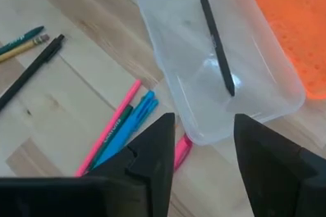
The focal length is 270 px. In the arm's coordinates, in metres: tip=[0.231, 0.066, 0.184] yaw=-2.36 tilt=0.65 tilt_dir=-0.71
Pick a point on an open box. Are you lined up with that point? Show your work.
Open box: at (187, 19)
Spot straight below the gripper: (199, 145)
Gap right in the picture: about -0.013 m
Gap up in the picture: about 0.163 m
Picture right, in the arm's axes = (cos(yaw), sin(yaw)) = (cos(-2.36), sin(-2.36)) = (-0.710, -0.704)
Picture up, in the arm's axes = (-sin(yaw), cos(yaw)) = (0.704, -0.710)
Move = gap right * picture right + gap up * picture up = -0.013 * (-0.710, -0.704) + 0.163 * (0.704, -0.710) = (0.124, -0.107) m
New position = tip + move = (0.231, 0.066) + (0.124, -0.107) = (0.355, -0.041) m
Length of the move = sqrt(0.124^2 + (-0.107)^2) = 0.164 m
Lined up (within 0.02 m)? 0.164 >= 0.02, so no
